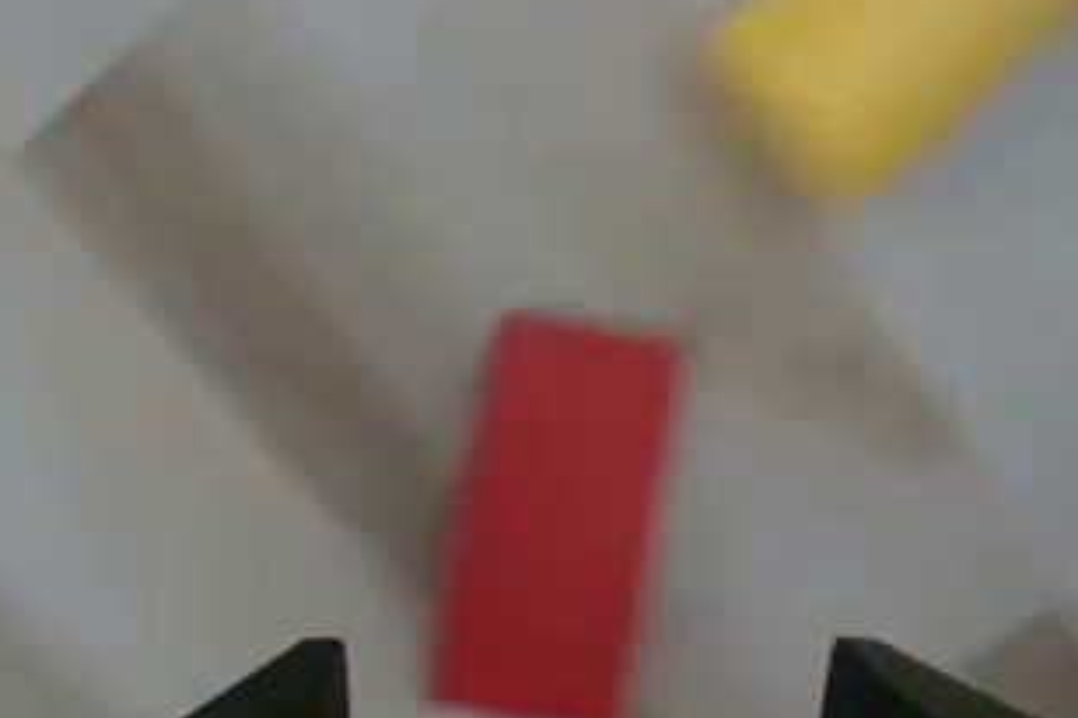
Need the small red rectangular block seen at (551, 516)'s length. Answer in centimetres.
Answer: 6.2cm
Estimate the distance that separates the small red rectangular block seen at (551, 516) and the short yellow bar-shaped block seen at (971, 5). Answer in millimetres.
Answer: 88mm
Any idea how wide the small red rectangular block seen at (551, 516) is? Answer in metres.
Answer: 0.031m
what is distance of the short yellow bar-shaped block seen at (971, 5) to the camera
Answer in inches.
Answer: 5.3in
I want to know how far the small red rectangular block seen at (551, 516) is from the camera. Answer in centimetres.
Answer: 17.6cm
